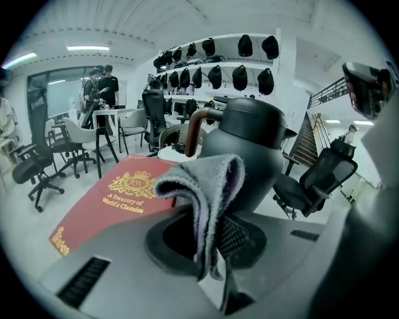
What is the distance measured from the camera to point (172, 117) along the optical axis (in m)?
1.361

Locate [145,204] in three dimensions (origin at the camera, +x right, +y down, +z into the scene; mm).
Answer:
(-88, 76, 136)

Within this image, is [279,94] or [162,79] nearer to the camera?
[279,94]

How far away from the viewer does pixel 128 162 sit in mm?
223

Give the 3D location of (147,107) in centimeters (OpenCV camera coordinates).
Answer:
(-73.2, -72.3, 113.0)

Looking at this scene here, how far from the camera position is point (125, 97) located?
2.980 meters

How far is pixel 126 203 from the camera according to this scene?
0.426ft

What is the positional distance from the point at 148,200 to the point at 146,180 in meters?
0.055

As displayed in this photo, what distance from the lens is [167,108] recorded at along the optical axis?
1.320 meters

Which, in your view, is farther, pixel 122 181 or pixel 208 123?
pixel 208 123

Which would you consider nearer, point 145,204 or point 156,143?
point 145,204

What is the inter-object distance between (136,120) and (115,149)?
3.123ft

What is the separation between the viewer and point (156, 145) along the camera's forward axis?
3.947ft

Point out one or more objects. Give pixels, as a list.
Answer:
- black kettle (250,145)
- folded grey cloth (201,187)

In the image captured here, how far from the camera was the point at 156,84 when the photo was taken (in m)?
0.882

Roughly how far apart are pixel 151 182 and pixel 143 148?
76.83 inches

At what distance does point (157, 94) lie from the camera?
870 mm

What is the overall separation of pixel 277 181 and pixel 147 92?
5.584 ft
